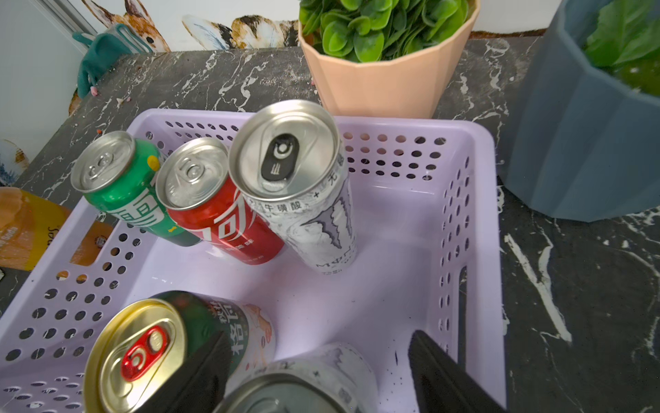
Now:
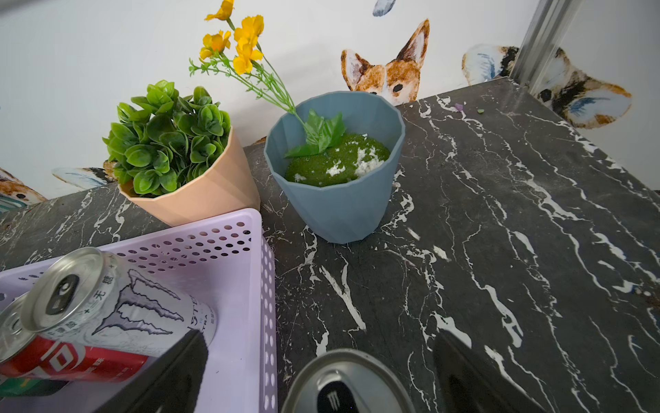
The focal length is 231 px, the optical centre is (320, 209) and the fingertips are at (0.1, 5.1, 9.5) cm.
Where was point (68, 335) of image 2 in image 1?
[284, 216]
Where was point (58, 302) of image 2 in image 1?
[277, 166]
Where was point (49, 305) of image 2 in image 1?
[264, 166]
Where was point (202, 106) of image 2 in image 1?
out of view
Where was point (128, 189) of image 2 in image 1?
[313, 43]
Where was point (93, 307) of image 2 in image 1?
[322, 193]
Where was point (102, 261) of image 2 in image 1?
[329, 130]
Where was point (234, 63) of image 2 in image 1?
out of view
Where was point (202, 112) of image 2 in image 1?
out of view
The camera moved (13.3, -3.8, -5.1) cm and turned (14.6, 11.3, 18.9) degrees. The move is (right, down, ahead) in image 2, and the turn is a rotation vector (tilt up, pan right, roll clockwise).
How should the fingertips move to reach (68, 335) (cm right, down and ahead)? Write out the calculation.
Match in image 1: (284, 216)
Lens distortion: small
Corrected for the turn = (284, 216) rotated by (-14.6, -11.3, -18.9) degrees = (248, 299)
Shift in x = 248 - 68 = 180 px
Pixels from centre = 248 - 320 = -72 px
Depth = (focal length * move right - pixels from centre * move ahead) / shift = (231 * 13.3 - (-72) * (-5.1)) / 180 = (3072.3 - 367.2) / 180 = 2705.1 / 180 = 15.0 cm
Right of the camera: about -16.3 cm
Down from the camera: about 7.6 cm
From the fingertips = (right, down, depth) - fingertips = (-16.3, 7.6, 15.0) - (0.1, 5.1, 9.5) = (-16.4, 2.5, 5.5) cm
Between the fingers? no
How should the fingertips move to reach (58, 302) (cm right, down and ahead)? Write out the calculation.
Match in image 1: (277, 166)
Lens distortion: small
Corrected for the turn = (277, 166) rotated by (-14.6, -11.3, -18.9) degrees = (226, 249)
Shift in x = 226 - 58 = 168 px
Pixels from centre = 226 - 320 = -94 px
Depth = (focal length * move right - pixels from centre * move ahead) / shift = (231 * 13.3 - (-94) * (-5.1)) / 168 = (3072.3 - 479.4) / 168 = 2592.9 / 168 = 15.4 cm
Right of the camera: about -17.5 cm
Down from the camera: about 5.8 cm
From the fingertips = (right, down, depth) - fingertips = (-17.5, 5.8, 15.4) - (0.1, 5.1, 9.5) = (-17.6, 0.7, 5.9) cm
Between the fingers? no
